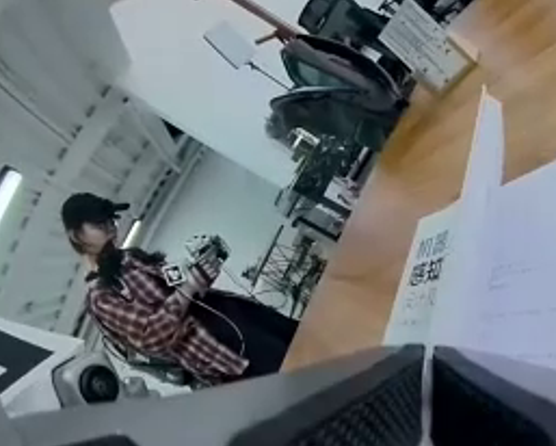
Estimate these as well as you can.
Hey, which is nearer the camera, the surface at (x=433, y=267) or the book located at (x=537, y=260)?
the book located at (x=537, y=260)

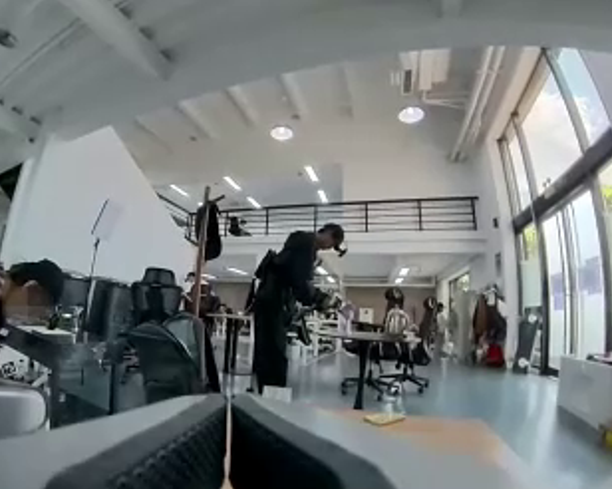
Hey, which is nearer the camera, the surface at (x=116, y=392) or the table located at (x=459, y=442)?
the table located at (x=459, y=442)

